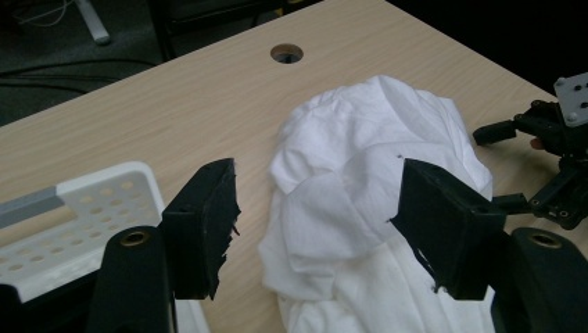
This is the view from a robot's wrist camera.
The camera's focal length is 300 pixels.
1. The spot at (359, 46): more than 9 inches from the lens or not? True or false?
true
2. How far does the white cloth seen at (361, 208) lie from the point of view of this shot? Roughly is fine.
The depth is 7 inches.
3. I need to know which of the spot at (15, 156) and the spot at (483, 169) is farther from the camera.
It's the spot at (15, 156).
4. Say how far the white cloth seen at (361, 208) is from the spot at (359, 46). Roughly is fine.
The distance is about 14 inches.
5. Tell me the distance between the spot at (483, 169) and the spot at (390, 303). Roughly is fine.
The distance is about 6 inches.
6. Give me the range from the camera to the spot at (171, 140). Roughly is fine.
Somewhere near 14 inches.
7. which is deeper the spot at (583, 192) or the spot at (390, 303)
The spot at (583, 192) lies farther out.
